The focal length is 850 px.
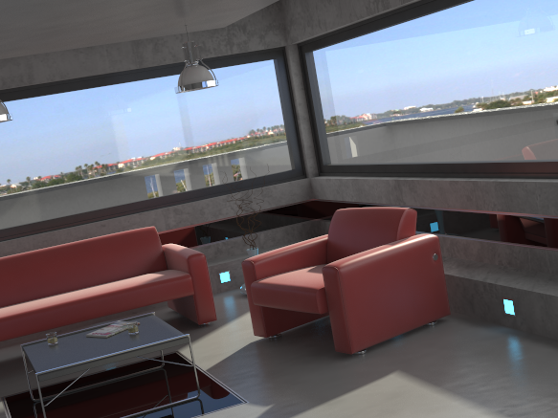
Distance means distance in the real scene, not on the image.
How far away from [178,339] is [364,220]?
1949mm

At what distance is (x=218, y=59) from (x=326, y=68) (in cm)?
117

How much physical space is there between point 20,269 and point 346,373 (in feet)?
11.4

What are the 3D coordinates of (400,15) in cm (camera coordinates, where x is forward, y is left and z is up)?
(751, -106, 169)

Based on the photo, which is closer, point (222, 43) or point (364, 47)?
point (364, 47)

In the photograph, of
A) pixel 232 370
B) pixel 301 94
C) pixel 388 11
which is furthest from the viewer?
pixel 301 94

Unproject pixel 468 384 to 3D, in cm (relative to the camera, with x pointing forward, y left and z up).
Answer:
(509, -111, -103)

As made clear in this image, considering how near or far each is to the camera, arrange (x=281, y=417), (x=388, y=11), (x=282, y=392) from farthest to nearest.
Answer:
(x=388, y=11)
(x=282, y=392)
(x=281, y=417)

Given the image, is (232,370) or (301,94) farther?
(301,94)

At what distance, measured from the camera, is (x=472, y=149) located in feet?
23.1

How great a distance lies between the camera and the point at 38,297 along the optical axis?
25.0ft

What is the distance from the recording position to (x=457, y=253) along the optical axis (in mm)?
7191

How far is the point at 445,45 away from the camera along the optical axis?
709 centimetres

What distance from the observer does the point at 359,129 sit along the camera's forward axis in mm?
8714

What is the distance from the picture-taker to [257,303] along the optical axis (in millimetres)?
6517

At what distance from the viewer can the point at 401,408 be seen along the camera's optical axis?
4854mm

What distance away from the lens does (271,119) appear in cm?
956

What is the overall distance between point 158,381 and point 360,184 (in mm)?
3290

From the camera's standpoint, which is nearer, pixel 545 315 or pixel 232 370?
pixel 545 315

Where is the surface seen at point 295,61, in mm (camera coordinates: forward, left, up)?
(9475, -177, 1639)

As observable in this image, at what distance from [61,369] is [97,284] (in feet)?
8.60

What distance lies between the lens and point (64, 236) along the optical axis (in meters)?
8.56

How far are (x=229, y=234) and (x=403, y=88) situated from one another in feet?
8.55
